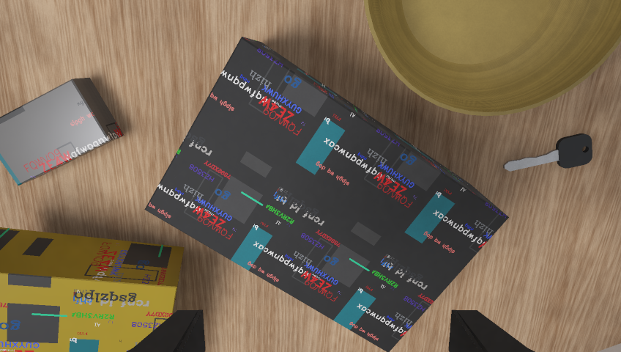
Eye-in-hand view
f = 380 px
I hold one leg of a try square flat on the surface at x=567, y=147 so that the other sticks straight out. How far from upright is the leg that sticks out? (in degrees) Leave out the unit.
0
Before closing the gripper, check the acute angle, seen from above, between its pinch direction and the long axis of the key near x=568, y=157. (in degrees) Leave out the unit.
14
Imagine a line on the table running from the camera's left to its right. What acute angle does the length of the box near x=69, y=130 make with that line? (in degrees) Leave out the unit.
25
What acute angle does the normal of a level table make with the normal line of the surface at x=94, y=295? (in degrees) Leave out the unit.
15
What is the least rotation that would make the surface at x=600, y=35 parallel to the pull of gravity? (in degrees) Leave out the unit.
22
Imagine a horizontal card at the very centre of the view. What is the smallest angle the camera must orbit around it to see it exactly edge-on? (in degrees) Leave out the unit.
73
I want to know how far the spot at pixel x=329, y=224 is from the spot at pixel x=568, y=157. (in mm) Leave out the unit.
163
